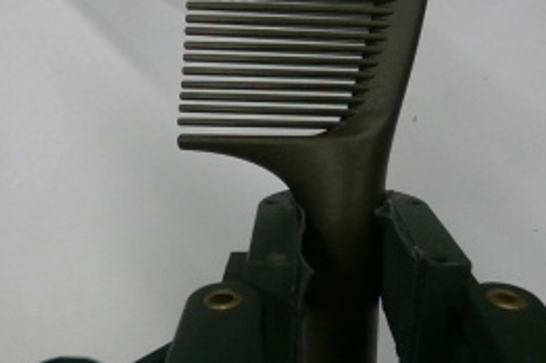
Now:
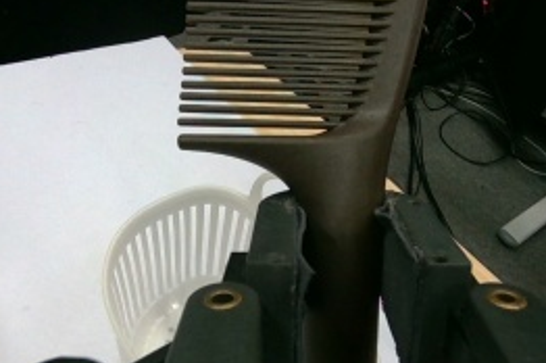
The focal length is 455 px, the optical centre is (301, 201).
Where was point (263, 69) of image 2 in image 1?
moved
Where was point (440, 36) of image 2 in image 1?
out of view
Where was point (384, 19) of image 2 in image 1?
moved
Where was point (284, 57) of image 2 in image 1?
moved
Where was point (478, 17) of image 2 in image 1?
out of view
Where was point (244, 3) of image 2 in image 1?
moved
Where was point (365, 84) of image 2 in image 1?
moved
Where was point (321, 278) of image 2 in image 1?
on the gripper
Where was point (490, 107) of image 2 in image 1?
out of view
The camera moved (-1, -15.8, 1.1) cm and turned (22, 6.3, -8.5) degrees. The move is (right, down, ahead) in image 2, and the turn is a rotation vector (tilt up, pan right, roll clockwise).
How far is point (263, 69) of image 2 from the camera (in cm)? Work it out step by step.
In image 1: it moved, so can't triangulate
Estimated depth ≈ 9.2 cm
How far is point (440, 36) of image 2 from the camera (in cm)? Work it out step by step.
In image 1: out of view, so can't triangulate
Estimated depth ≈ 167.4 cm
